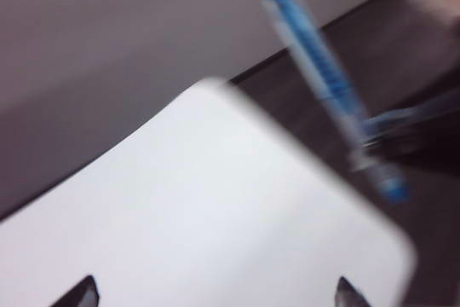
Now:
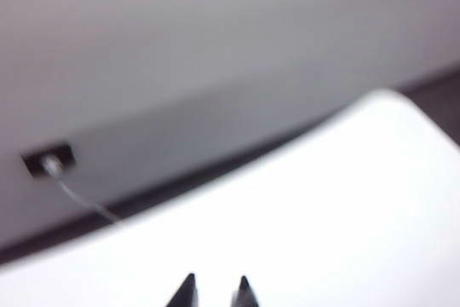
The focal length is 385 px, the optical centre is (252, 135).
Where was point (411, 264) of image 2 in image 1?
[232, 234]
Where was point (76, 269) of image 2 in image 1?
out of view
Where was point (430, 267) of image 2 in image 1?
[248, 232]
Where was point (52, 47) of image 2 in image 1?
out of view
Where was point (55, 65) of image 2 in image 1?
out of view
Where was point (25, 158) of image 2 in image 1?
out of view
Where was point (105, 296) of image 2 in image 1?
out of view
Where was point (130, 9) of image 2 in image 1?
out of view
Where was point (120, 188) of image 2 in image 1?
out of view
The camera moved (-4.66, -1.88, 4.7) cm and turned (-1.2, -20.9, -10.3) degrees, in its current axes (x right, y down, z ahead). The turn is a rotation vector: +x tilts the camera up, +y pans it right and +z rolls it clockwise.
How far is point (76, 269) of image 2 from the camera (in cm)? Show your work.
In image 1: out of view, so can't triangulate
Estimated depth ≈ 38.6 cm
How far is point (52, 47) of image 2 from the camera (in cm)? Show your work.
In image 1: out of view, so can't triangulate
Estimated depth ≈ 58.3 cm
